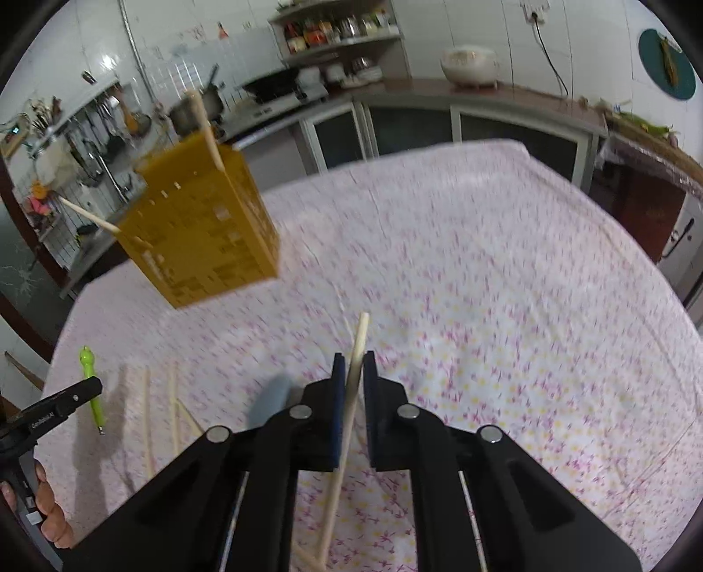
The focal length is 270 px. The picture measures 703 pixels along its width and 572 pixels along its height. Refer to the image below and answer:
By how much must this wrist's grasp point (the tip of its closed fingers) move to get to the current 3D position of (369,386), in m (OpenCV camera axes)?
(0.005, -0.001, -0.034)

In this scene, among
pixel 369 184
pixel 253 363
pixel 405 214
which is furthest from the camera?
pixel 369 184

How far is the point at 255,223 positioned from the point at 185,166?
117 millimetres

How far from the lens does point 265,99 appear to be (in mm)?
1003

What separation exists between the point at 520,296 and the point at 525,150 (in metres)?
0.37

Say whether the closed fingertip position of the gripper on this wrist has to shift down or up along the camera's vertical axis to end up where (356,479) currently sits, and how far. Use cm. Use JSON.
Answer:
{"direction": "down", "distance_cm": 8.2}

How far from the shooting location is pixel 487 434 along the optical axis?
0.210 ft

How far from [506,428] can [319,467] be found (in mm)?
135

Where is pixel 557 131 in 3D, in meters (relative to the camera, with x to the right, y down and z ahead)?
(0.641, -0.491, 0.549)

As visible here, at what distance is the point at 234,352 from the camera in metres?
0.23

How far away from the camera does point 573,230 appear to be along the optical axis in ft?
0.74

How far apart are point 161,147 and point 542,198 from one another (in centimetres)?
155.6

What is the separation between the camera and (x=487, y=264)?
0.23 meters

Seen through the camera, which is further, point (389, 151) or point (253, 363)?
point (389, 151)

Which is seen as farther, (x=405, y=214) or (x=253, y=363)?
(x=405, y=214)

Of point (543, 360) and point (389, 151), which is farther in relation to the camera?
point (389, 151)

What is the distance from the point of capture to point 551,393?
0.459 ft

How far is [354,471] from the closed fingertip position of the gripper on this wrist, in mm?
80

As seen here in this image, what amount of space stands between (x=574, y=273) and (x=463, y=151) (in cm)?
28.9

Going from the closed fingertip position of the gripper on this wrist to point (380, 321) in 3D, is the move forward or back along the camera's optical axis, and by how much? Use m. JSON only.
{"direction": "forward", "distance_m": 0.085}

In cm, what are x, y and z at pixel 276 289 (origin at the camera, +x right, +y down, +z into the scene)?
(-7.6, 0.0, 26.6)

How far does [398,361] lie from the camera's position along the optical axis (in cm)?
18.8

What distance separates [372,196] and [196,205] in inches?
8.58

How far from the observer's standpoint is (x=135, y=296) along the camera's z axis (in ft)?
1.07

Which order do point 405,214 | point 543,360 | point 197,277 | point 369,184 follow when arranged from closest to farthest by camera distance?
1. point 543,360
2. point 197,277
3. point 405,214
4. point 369,184

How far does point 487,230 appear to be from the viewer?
10.01 inches

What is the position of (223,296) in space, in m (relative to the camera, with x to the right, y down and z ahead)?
(-0.144, 0.008, 0.279)
